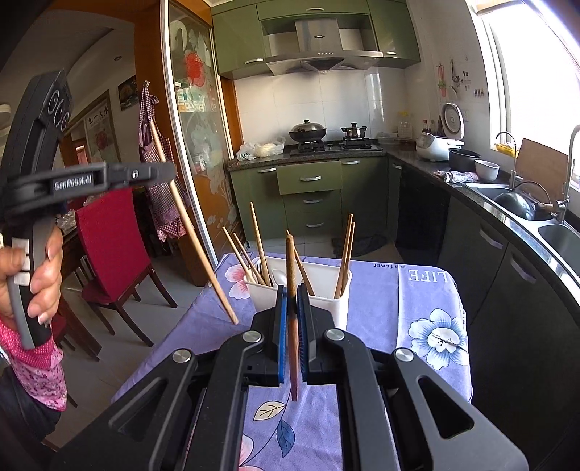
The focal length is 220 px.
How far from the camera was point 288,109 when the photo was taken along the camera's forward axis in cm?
190.0

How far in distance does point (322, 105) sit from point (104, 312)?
2839mm

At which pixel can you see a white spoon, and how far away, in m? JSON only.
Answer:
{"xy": [279, 277], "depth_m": 0.342}

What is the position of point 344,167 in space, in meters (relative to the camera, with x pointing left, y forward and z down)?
(-0.427, 1.604, -0.541)

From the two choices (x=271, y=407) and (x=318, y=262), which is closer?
(x=271, y=407)

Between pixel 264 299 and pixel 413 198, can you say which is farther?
pixel 413 198

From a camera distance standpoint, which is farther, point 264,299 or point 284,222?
point 284,222

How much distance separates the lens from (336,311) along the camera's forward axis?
25.8 cm

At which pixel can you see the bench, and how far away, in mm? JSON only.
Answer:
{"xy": [386, 314], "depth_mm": 392}

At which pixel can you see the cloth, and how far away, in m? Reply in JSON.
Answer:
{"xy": [428, 290], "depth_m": 0.418}

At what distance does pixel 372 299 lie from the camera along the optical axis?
1.426 feet

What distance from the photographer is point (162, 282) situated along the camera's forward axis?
1.785 meters

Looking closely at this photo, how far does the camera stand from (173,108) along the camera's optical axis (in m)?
0.934

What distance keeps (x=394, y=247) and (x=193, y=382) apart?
6.229 feet

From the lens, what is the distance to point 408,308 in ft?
1.280

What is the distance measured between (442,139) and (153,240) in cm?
279.6

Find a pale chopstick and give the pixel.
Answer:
(189, 225)

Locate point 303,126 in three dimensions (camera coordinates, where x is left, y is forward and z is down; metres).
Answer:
(-0.126, 1.648, -0.911)

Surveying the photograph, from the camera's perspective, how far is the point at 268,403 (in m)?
0.275

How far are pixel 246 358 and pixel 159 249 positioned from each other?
259.9 cm

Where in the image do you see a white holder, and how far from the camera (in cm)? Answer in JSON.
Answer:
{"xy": [326, 286], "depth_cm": 31.6}

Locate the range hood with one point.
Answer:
(319, 40)

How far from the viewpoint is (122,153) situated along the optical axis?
2.187 m
